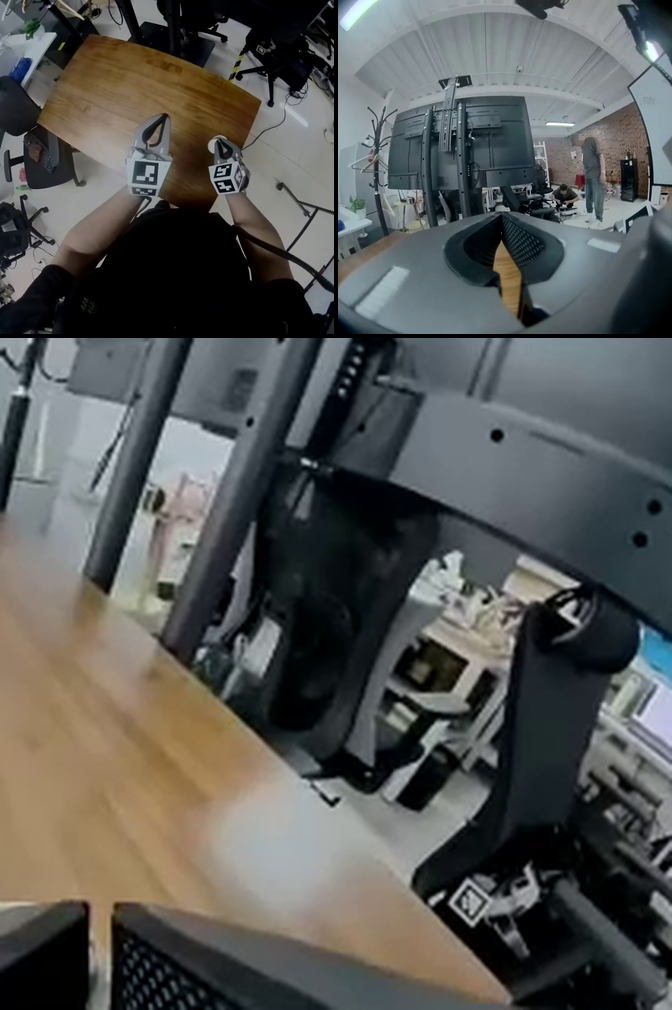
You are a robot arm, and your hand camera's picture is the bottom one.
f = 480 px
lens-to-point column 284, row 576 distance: 1.117 m
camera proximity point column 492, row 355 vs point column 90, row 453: point column 492, row 355
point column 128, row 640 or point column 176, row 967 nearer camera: point column 176, row 967
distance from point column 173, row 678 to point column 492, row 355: 0.445 m
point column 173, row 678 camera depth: 0.439 m
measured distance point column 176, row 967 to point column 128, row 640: 0.439 m
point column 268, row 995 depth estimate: 0.071 m
